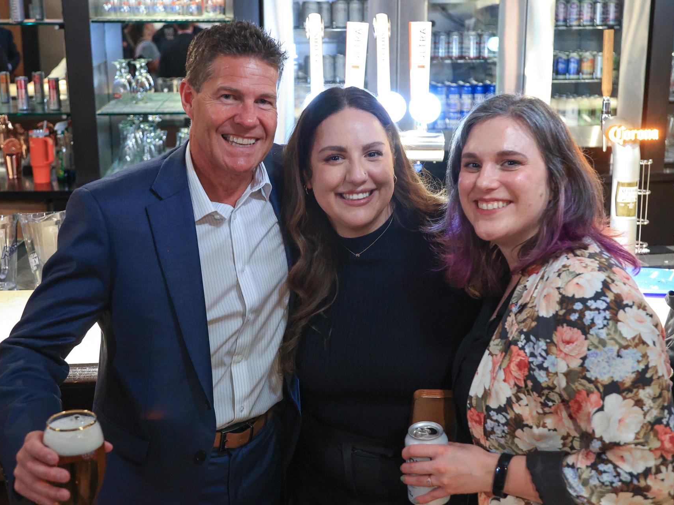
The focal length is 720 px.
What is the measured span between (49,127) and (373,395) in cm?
405

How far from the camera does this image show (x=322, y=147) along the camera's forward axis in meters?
1.86

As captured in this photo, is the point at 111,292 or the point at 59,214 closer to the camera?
the point at 111,292

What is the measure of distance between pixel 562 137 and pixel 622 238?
120cm

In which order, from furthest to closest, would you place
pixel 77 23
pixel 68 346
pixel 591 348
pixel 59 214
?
pixel 77 23 > pixel 59 214 > pixel 68 346 > pixel 591 348

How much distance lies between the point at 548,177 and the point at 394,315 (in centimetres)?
55

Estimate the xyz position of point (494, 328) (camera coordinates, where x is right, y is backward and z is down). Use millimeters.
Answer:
(337, -1541, 163)

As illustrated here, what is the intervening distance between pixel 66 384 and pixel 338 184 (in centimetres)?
96

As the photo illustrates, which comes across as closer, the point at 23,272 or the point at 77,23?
the point at 23,272

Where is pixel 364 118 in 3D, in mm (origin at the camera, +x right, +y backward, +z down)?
(71, -1876, -349)

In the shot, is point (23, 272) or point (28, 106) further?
point (28, 106)

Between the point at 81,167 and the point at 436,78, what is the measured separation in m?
2.50

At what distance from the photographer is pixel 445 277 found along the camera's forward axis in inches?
70.0

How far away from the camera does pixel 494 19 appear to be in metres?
4.87

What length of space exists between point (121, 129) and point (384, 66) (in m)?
2.50

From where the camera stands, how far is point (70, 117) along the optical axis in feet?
14.9

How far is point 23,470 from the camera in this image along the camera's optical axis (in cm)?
122

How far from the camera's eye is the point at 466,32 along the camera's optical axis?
492cm

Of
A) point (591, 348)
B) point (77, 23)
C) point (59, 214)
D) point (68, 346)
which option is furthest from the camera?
point (77, 23)

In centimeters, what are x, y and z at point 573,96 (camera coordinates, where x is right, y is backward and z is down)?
(170, -516, -112)

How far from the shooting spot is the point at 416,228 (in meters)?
1.94

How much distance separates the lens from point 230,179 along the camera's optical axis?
1.77 metres

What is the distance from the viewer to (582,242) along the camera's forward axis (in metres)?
1.39
